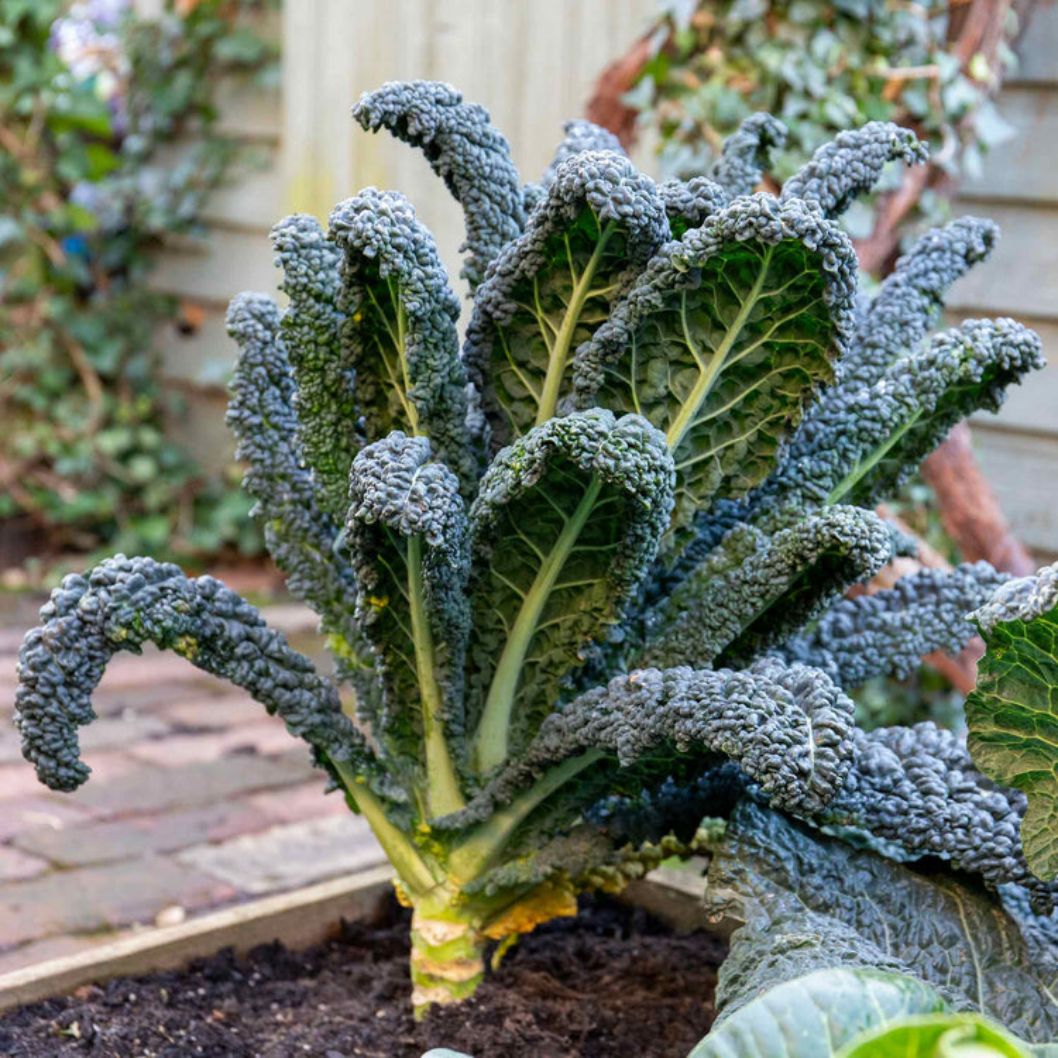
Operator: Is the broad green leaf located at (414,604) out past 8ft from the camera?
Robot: nope
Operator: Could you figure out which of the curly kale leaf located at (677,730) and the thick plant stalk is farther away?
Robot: Farther: the thick plant stalk
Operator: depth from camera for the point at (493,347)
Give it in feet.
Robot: It's 4.0ft away.
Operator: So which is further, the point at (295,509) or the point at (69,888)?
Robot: Probably the point at (69,888).
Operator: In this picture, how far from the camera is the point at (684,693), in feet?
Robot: Around 3.6ft.
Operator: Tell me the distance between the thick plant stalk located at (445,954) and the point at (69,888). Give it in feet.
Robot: Looks like 1.7ft.
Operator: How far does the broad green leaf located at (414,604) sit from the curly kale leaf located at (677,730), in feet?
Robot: It comes to 0.6ft.
